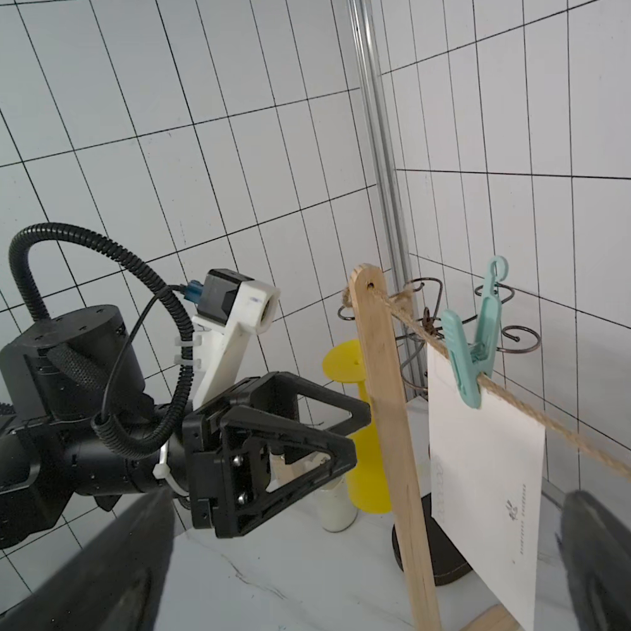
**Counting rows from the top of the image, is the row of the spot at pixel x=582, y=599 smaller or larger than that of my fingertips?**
larger

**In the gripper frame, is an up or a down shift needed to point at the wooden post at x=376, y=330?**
down

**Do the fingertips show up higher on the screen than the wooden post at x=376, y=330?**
no

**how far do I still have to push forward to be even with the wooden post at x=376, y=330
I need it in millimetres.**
227

